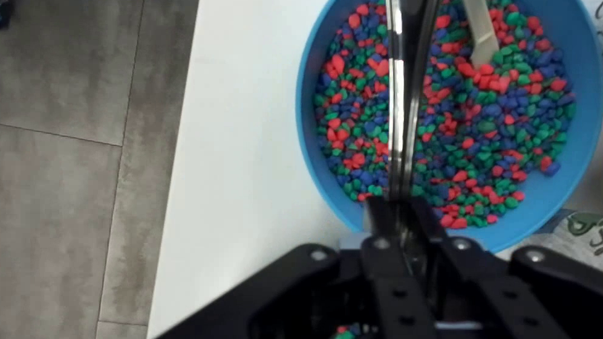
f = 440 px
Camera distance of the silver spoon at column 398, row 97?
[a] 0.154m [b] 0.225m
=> [a] 0.154m
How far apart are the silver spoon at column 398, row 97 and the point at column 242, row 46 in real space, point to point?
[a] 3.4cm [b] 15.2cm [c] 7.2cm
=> [b] 15.2cm
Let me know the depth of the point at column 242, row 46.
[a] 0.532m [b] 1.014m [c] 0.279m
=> [c] 0.279m
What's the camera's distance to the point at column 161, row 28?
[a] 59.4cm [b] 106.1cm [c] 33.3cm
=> [b] 106.1cm
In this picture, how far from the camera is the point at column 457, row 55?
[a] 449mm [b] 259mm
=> [b] 259mm
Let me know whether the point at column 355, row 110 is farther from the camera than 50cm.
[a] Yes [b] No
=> [b] No
